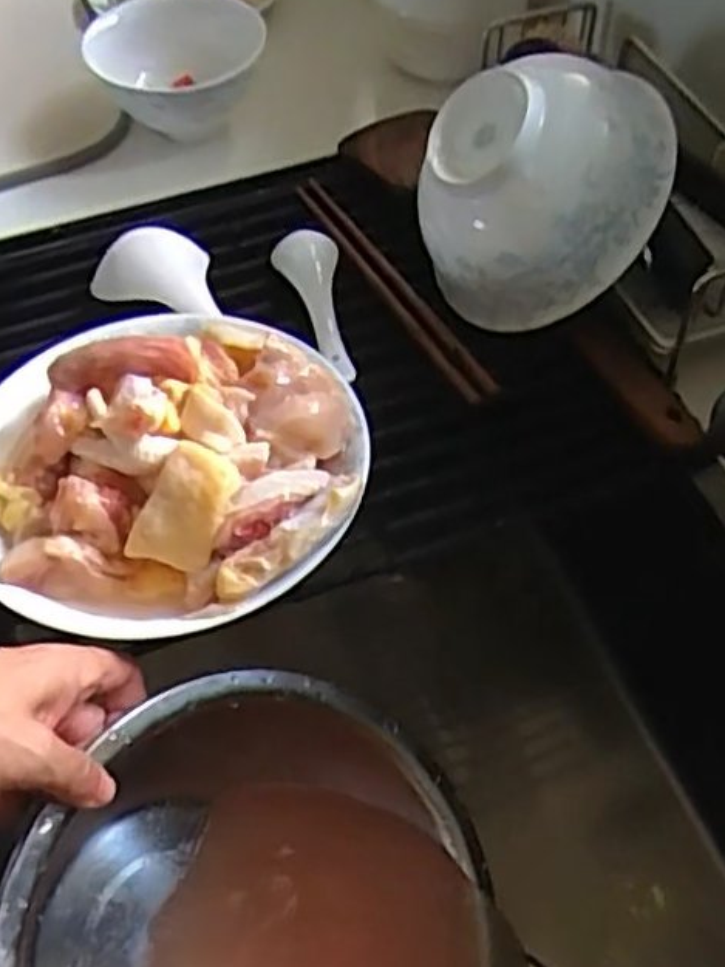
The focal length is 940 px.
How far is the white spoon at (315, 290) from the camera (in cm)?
54.9
